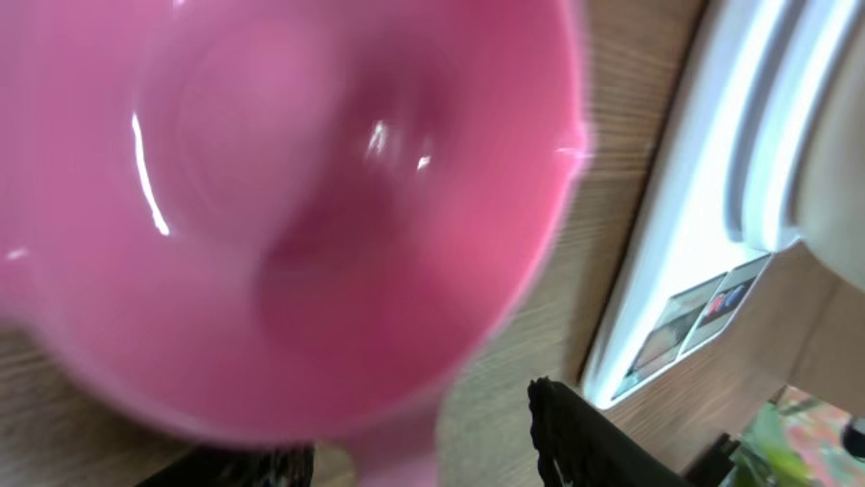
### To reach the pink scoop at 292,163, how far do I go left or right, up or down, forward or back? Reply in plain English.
0.025m left, 0.050m up and 0.007m forward, gripper frame.

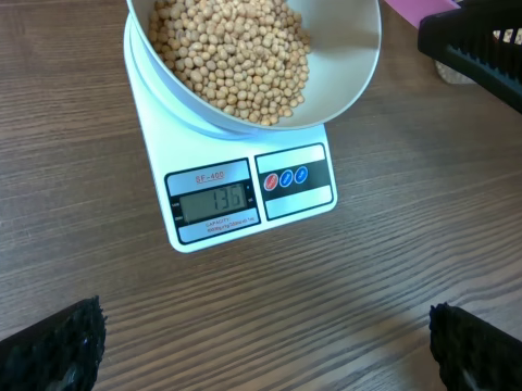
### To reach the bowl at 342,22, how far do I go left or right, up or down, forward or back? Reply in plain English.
0.051m right, 0.074m up and 0.232m forward, gripper frame.

